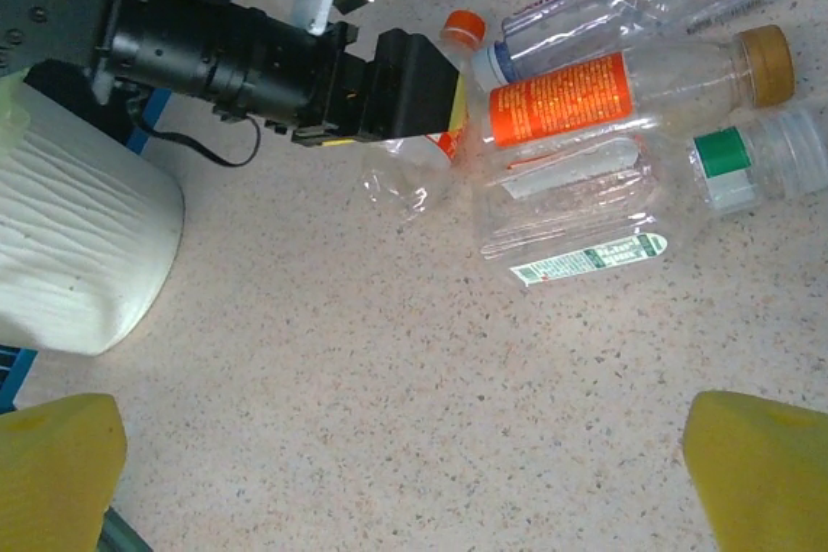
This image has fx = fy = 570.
jaw tip to the orange label at (586, 94) distance (centimeters): 25.1
